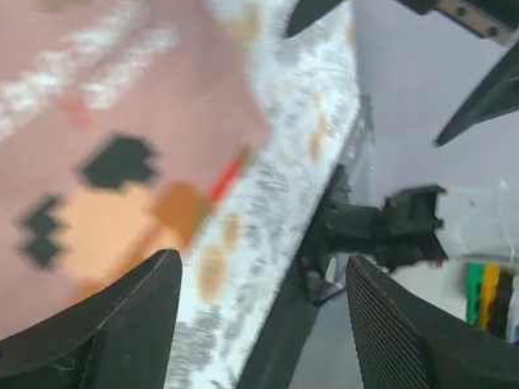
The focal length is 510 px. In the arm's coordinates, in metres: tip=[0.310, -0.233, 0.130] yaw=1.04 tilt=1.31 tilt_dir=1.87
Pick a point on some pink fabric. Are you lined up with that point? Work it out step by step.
Pink fabric: at (40, 27)
Spot straight below the gripper: (18, 239)
Offset right in the picture: about 0.013 m
Offset up in the picture: about 0.080 m
Picture right, in the arm's axes = (cos(yaw), sin(yaw)) = (cos(1.04), sin(1.04)) = (0.506, 0.862)
Picture up, in the arm's axes = (-sin(yaw), cos(yaw)) = (-0.862, 0.506)
Move = offset right * picture right + offset up * picture up = 0.013 * (0.506, 0.862) + 0.080 * (-0.862, 0.506) = (-0.062, 0.052) m
Goal = tip + move = (0.310, -0.233) + (-0.062, 0.052) = (0.248, -0.181) m
Distance to move = sqrt((-0.062)^2 + 0.052^2) = 0.081 m
Lined up (within 0.02 m)? 0.081 >= 0.02, so no
